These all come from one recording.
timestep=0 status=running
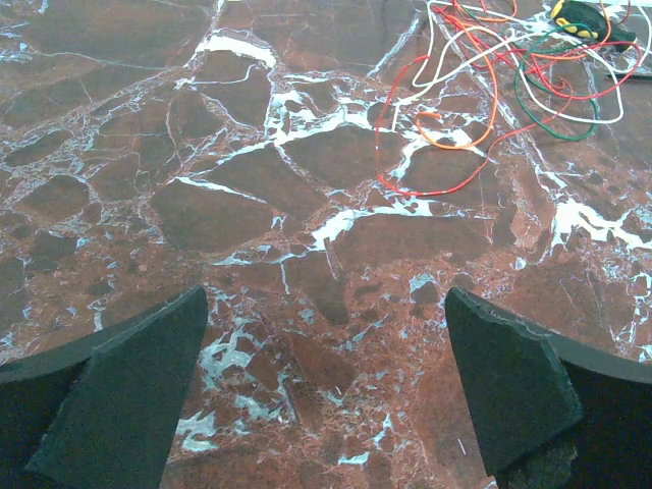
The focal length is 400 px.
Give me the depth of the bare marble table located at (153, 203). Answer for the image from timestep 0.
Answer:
approximately 23.8 cm
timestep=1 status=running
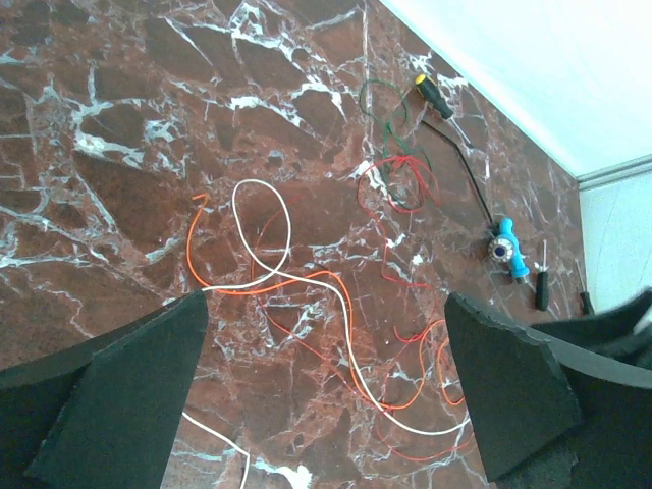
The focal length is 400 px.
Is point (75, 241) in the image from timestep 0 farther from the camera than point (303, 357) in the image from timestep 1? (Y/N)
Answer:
N
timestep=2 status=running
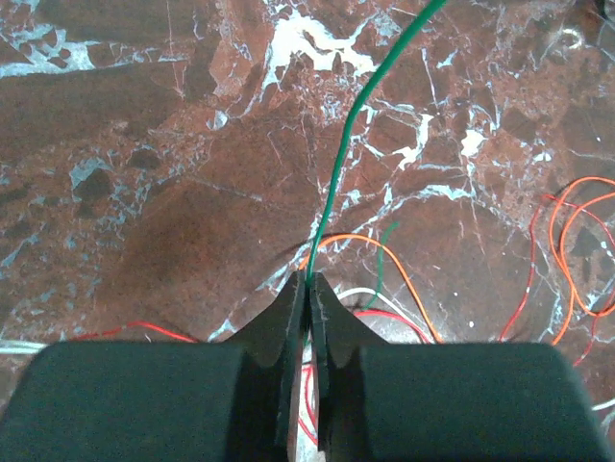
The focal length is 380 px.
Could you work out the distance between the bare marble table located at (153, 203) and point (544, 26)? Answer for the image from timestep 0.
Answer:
approximately 41.6 cm
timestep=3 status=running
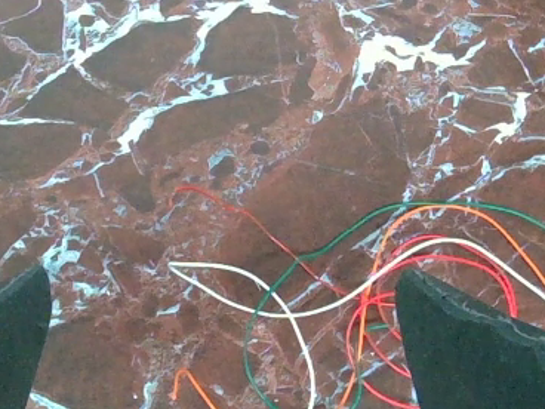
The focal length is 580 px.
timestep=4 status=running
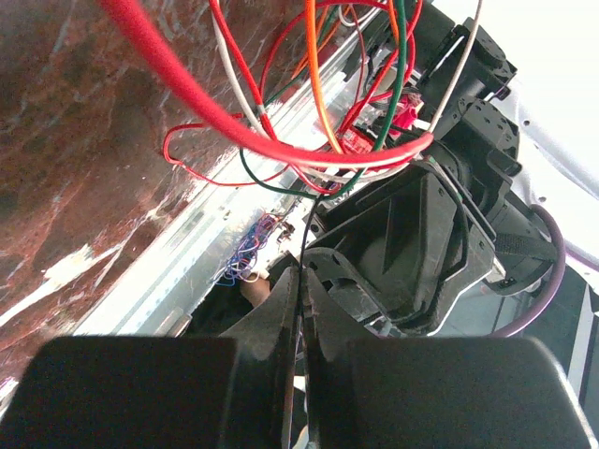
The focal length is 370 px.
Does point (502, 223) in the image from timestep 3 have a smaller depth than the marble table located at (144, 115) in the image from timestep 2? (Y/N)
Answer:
N
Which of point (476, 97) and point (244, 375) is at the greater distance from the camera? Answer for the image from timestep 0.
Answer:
point (476, 97)
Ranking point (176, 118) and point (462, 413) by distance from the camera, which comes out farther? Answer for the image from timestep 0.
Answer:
point (176, 118)
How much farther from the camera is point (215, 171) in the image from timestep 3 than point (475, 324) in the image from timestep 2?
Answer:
11.7 cm
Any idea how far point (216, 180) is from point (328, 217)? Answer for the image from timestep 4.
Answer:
approximately 7.5 cm
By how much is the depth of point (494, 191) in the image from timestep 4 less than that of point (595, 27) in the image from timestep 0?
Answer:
10.8 cm
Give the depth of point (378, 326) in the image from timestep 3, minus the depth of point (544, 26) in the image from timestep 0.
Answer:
-7.9 cm
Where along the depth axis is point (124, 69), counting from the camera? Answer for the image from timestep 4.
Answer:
approximately 8.6 cm
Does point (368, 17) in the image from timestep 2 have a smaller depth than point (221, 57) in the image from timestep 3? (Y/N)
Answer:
Y
